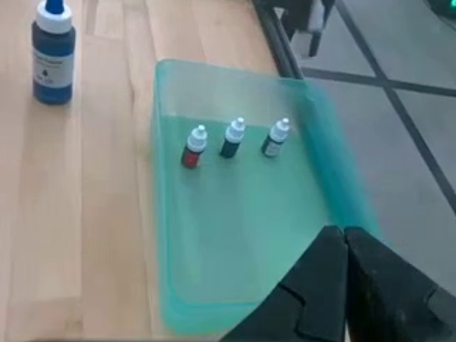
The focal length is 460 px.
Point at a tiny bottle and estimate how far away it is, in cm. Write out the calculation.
Pixel: (276, 139)
Opposite edges: (266, 156), (286, 118)
Apparent size = √((286 − 266)² + (156 − 118)²) = 43 px
Physical size ≈ 4.8 cm
Distance = focal length × physical size / apparent size = 460 × 4.8 / 43 = 51.3 cm
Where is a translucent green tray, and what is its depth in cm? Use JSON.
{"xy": [247, 206], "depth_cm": 45.1}
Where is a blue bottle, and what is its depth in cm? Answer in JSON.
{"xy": [51, 27], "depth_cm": 38.4}
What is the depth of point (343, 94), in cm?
228.7
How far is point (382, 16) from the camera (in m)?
3.10
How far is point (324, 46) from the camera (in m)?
2.54
